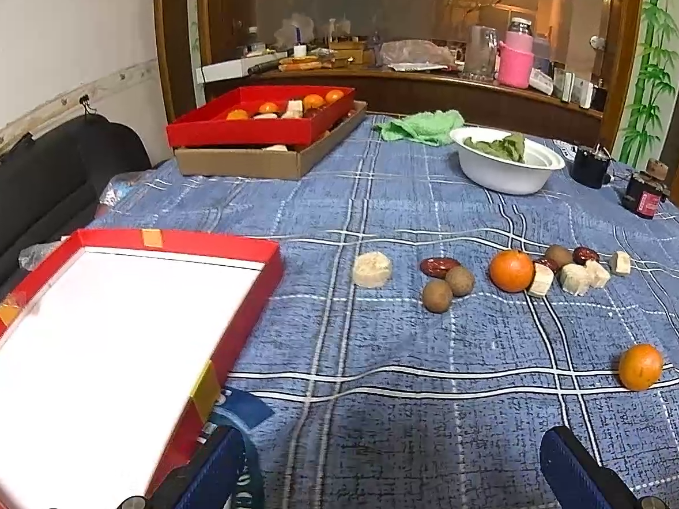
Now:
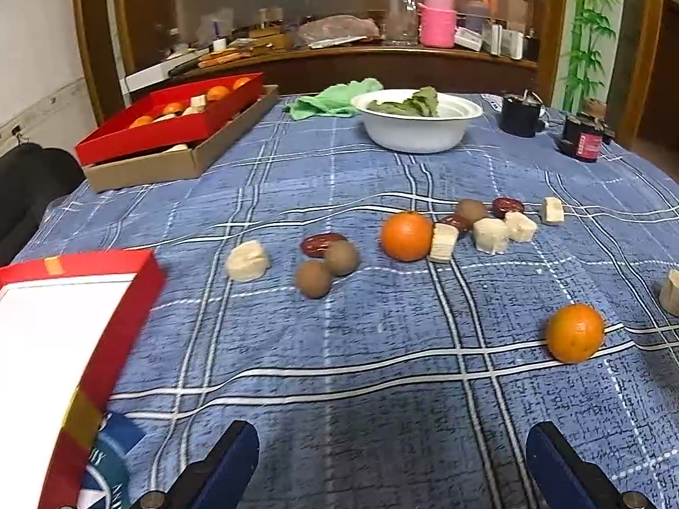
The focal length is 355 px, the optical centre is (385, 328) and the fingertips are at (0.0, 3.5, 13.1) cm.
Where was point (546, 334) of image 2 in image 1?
[619, 366]
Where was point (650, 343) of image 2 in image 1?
out of view
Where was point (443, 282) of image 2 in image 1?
[539, 313]
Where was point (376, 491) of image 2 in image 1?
[497, 474]
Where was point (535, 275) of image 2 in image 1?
[607, 317]
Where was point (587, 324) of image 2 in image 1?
[652, 361]
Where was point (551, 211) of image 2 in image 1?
[620, 264]
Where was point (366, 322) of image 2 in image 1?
[481, 339]
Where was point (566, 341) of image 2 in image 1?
[635, 373]
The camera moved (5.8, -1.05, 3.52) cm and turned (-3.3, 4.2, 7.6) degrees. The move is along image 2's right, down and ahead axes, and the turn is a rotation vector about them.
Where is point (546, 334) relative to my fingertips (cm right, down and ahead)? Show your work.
In image 1: (619, 366)
Lens distortion: too large to triangulate
Estimated depth ≈ 18.1 cm
Right of the camera ≈ 8.8 cm
Down from the camera ≈ 0.4 cm
Offset = (right, down, depth) - fingertips = (8.8, 0.4, 18.1) - (0.0, 3.5, 13.1) = (8.8, -3.1, 5.0) cm
If I closed now, would that point be between the fingertips? no
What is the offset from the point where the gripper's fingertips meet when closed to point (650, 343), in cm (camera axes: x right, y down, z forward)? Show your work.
In image 1: out of view, so can't triangulate
Estimated depth ≈ 18.8 cm
Right of the camera ≈ 17.6 cm
Down from the camera ≈ 1.0 cm
Offset = (right, down, depth) - fingertips = (17.6, 1.0, 18.8) - (0.0, 3.5, 13.1) = (17.6, -2.5, 5.7) cm
If I closed now, would that point be between the fingertips? no
